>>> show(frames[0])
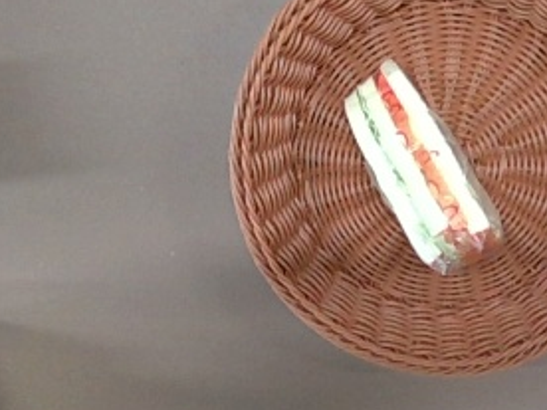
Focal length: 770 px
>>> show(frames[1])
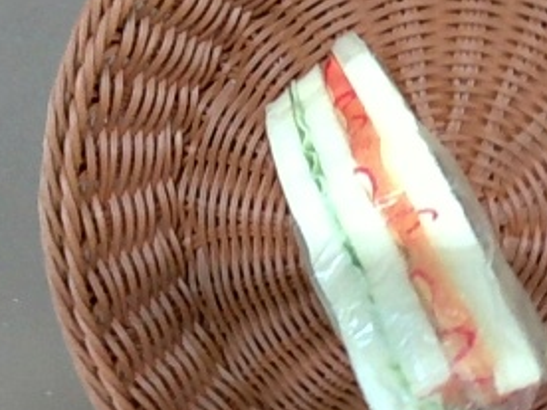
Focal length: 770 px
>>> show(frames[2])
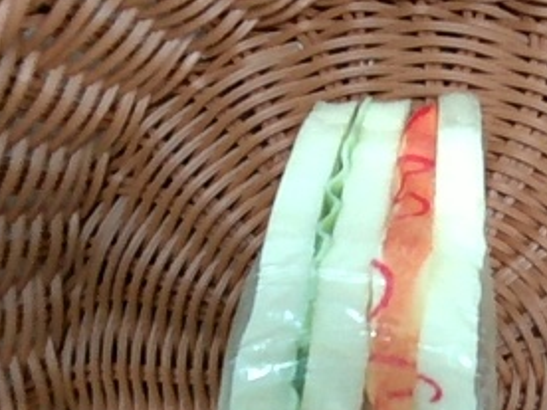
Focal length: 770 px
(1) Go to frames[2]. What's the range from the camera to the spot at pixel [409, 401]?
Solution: 14.3 centimeters.
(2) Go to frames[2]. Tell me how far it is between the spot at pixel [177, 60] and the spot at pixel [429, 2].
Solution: 7.2 centimeters.
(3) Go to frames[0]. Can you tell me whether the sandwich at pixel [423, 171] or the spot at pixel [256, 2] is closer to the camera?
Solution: The sandwich at pixel [423, 171].
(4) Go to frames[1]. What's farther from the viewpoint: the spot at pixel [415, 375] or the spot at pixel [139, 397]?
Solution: The spot at pixel [139, 397].
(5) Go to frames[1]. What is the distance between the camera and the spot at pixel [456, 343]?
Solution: 19.9 centimeters.
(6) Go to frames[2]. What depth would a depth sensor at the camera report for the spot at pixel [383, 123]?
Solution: 19.2 centimeters.
